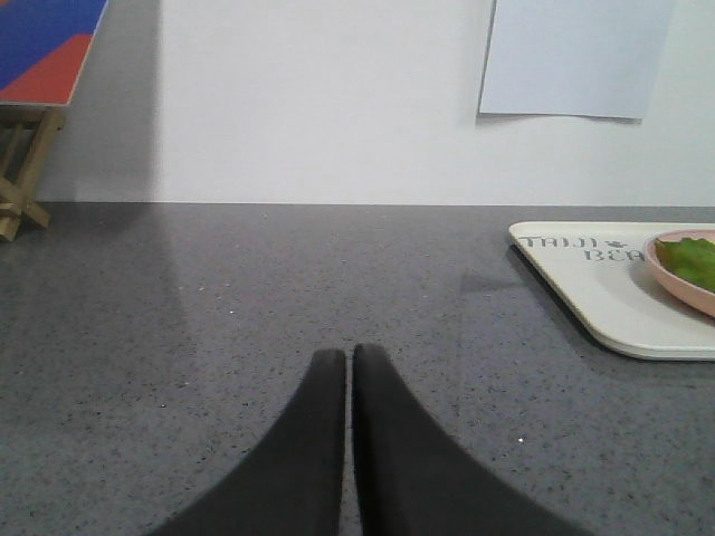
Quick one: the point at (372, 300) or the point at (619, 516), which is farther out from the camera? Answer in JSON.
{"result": "point at (372, 300)"}

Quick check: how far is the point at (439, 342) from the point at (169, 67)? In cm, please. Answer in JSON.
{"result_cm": 49.2}

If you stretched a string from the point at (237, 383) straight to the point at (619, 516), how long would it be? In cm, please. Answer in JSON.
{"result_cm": 21.6}

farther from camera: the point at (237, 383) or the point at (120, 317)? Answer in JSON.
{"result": "point at (120, 317)"}

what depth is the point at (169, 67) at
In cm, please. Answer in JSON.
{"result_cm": 67.8}

